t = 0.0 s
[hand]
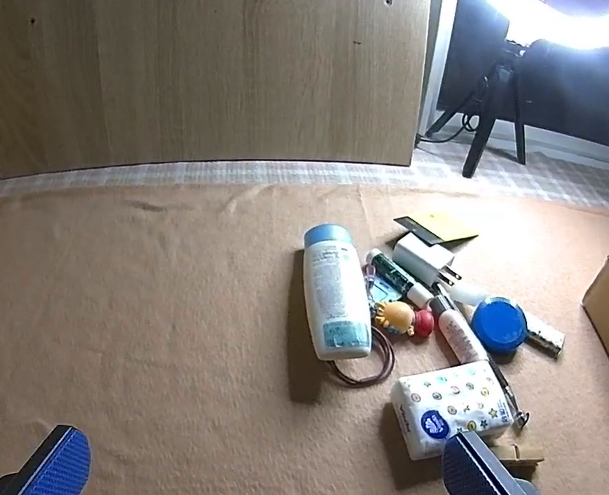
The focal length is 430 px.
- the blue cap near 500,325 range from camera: 326 mm
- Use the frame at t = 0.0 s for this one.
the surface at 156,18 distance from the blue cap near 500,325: 468 mm
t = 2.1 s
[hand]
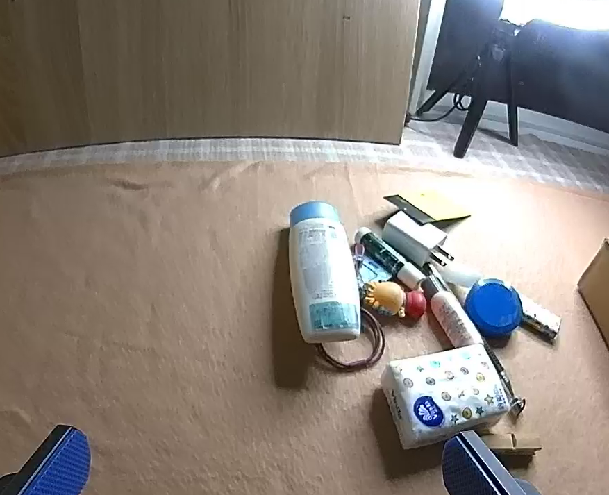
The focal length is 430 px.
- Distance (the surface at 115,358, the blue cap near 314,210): 197 mm
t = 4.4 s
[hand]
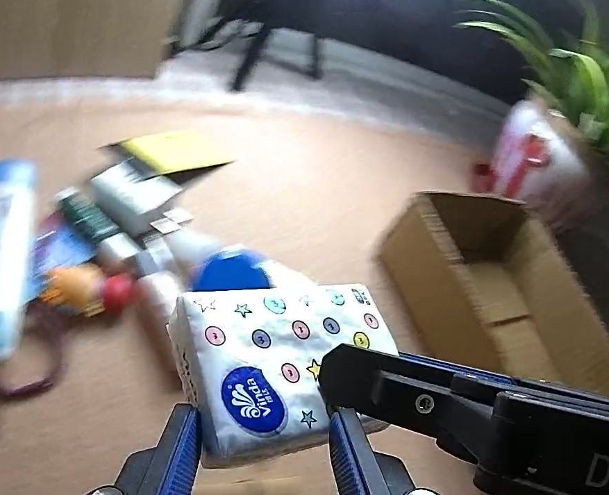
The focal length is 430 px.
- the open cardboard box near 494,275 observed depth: 384 mm
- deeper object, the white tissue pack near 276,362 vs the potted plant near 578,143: the potted plant
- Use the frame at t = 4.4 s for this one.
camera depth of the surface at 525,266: 382 mm
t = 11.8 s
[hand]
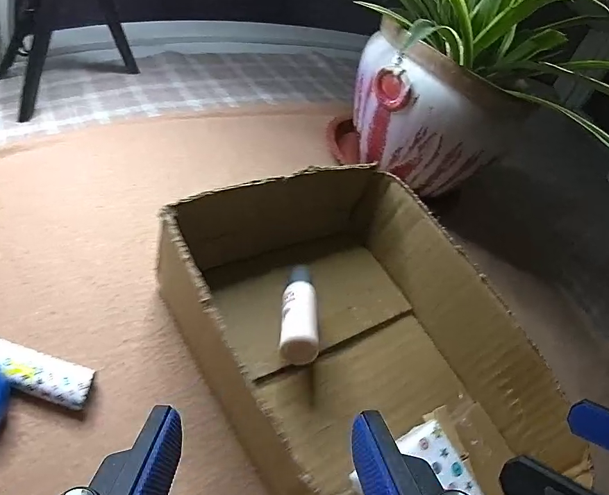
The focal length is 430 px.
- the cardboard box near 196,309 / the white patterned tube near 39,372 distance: 91 mm
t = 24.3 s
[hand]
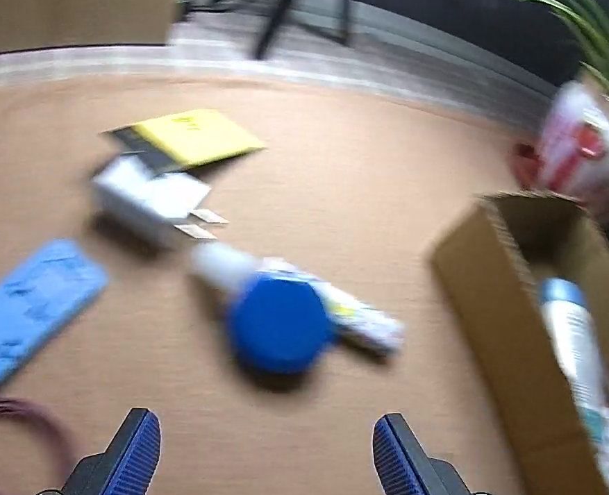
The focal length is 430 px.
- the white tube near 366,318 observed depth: 229 mm
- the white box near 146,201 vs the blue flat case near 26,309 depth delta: 39 mm
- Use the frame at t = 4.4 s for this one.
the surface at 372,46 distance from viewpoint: 636 mm
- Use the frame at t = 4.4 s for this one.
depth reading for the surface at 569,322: 340 mm
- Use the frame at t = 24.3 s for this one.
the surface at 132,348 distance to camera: 180 mm
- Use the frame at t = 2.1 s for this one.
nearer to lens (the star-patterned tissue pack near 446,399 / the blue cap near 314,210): the star-patterned tissue pack
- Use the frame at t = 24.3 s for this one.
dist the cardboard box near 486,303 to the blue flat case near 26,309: 254 mm
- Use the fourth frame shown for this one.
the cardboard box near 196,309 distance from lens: 196 mm
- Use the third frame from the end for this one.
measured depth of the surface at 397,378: 110 mm
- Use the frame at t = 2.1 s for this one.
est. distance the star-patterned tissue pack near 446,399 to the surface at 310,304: 107 mm
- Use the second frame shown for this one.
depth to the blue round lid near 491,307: 318 mm
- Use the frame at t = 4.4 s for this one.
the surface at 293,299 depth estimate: 143 mm
